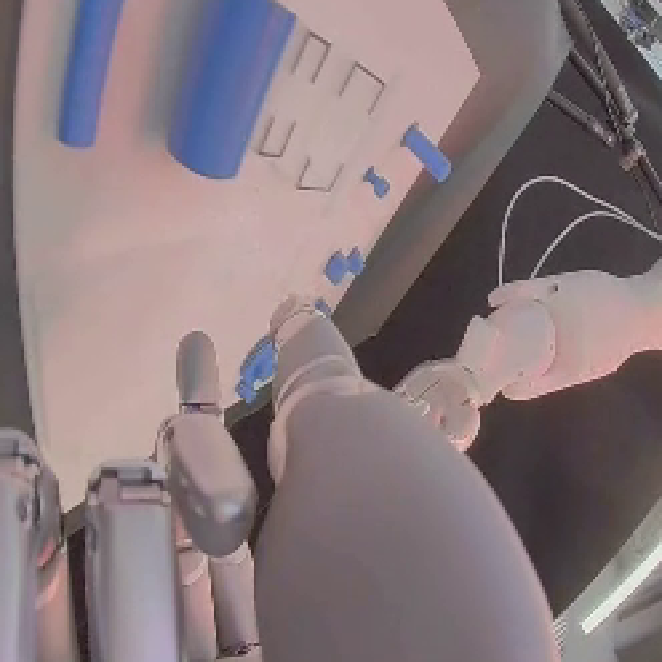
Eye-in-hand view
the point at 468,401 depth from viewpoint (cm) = 40.1
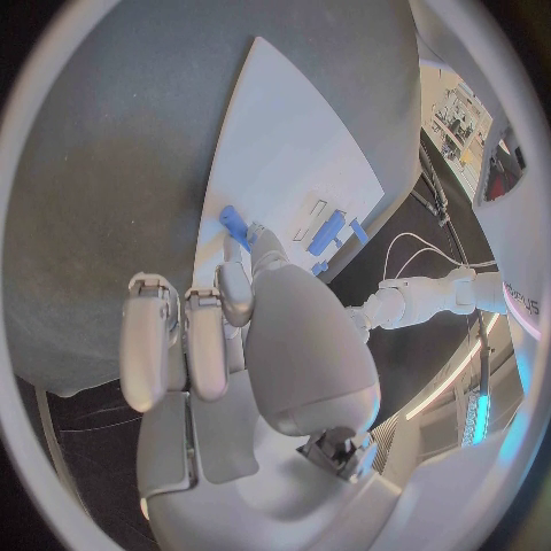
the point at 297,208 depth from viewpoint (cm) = 16.7
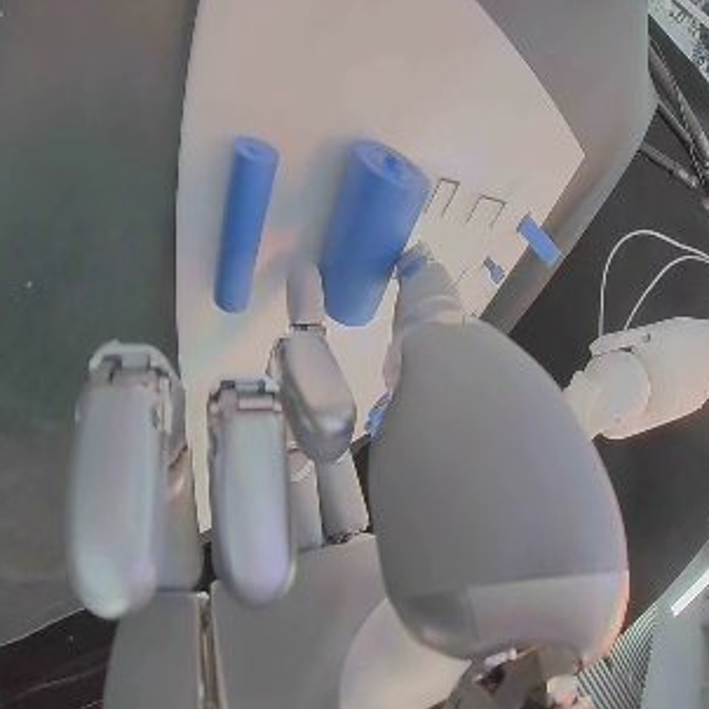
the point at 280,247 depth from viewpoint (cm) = 12.8
